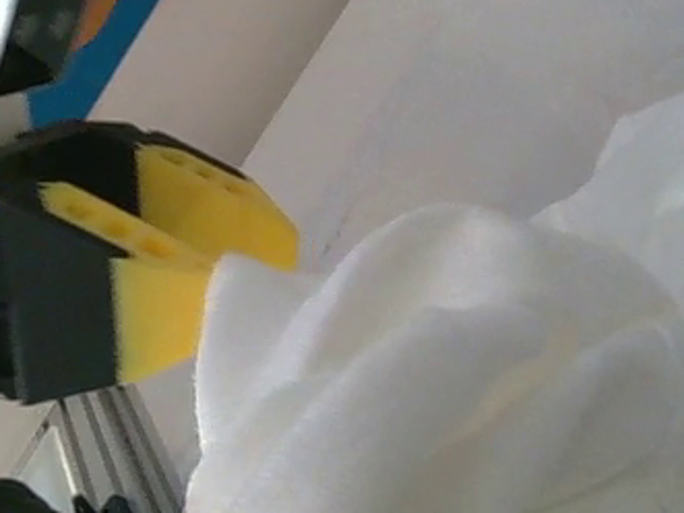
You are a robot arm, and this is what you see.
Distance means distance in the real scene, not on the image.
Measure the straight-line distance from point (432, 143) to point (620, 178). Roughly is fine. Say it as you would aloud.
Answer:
Six inches.
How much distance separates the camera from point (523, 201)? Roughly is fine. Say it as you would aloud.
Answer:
Eighteen inches.
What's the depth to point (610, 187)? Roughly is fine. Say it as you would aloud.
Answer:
Fifteen inches.
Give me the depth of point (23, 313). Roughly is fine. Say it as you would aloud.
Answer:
Eight inches.
